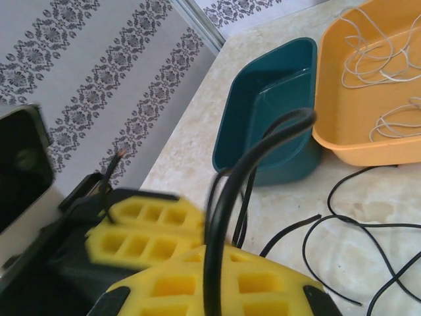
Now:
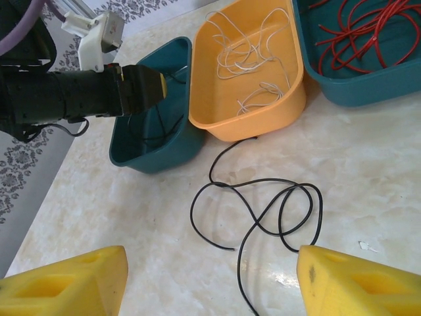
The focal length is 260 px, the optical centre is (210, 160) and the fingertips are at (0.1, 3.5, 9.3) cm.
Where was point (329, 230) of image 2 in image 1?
out of view
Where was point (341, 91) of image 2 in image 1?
out of view
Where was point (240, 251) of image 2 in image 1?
[369, 309]
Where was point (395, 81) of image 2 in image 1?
out of view
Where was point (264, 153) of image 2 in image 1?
[407, 187]
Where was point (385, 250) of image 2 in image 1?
out of view
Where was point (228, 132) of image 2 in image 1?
[361, 157]
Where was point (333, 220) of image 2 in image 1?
out of view
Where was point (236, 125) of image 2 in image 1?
[375, 151]
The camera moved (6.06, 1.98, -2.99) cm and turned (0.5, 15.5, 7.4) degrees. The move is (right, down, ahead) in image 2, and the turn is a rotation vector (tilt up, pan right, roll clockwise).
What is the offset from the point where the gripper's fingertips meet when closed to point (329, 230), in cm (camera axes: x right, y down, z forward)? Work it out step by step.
In image 1: out of view, so can't triangulate
Estimated depth ~ 26.7 cm
Right of the camera = (x - centre x) * depth / focal length = (329 - 210) * 26.7 / 260 = 12.2 cm
Down from the camera = (y - centre y) * depth / focal length = (230 - 160) * 26.7 / 260 = 7.2 cm
From the fingertips = (right, down, depth) - fingertips = (12.2, 7.2, 26.7) - (0.1, 3.5, 9.3) = (12.1, 3.7, 17.4) cm
Between the fingers? no
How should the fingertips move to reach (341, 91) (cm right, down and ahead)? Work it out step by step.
In image 1: out of view, so can't triangulate
Estimated depth ~ 27.4 cm
Right of the camera ~ 13.9 cm
Down from the camera ~ -7.4 cm
From the fingertips = (right, down, depth) - fingertips = (13.9, -7.4, 27.4) - (0.1, 3.5, 9.3) = (13.8, -10.9, 18.1) cm
Between the fingers? no
